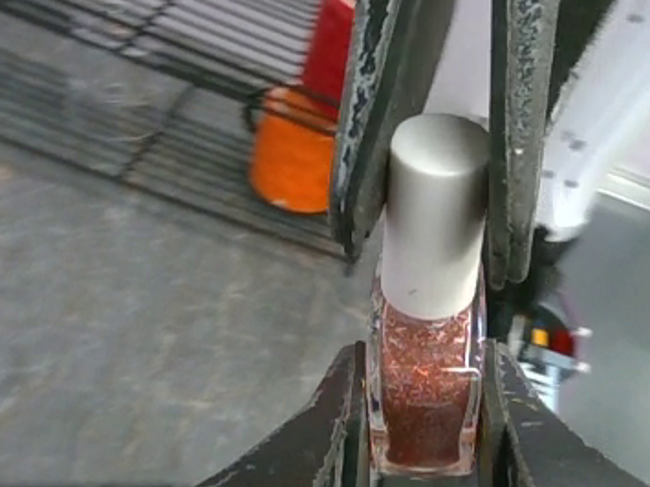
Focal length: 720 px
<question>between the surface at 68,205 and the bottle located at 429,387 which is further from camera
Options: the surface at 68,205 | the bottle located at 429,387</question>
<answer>the surface at 68,205</answer>
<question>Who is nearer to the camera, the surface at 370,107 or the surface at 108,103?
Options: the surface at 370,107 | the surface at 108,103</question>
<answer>the surface at 370,107</answer>
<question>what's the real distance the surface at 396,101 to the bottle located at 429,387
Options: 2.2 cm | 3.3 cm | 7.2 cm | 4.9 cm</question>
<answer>4.9 cm</answer>
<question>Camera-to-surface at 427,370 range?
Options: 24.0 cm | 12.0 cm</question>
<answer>12.0 cm</answer>
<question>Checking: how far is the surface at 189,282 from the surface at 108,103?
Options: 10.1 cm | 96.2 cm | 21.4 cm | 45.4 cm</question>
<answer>21.4 cm</answer>
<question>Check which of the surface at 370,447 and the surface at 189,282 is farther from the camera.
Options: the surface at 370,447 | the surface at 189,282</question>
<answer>the surface at 189,282</answer>
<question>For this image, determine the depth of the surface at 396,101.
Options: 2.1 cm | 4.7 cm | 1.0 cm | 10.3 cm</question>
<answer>10.3 cm</answer>
